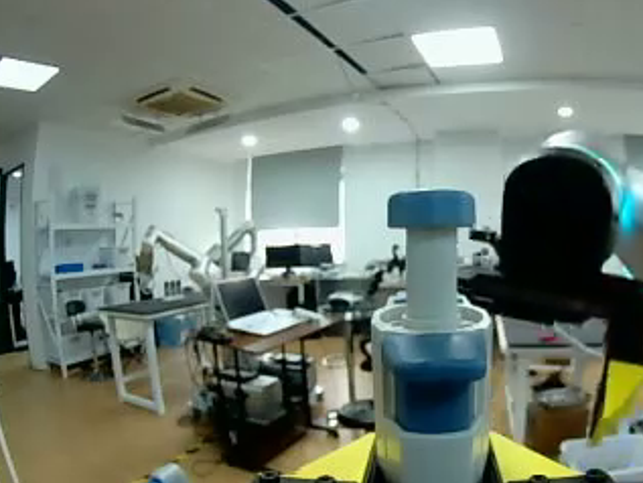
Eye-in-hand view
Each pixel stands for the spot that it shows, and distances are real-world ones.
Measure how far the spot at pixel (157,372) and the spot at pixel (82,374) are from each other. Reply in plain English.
approx 1.53 metres
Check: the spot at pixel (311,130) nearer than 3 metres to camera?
No
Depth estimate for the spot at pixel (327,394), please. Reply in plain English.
It's roughly 3.19 metres from the lens.
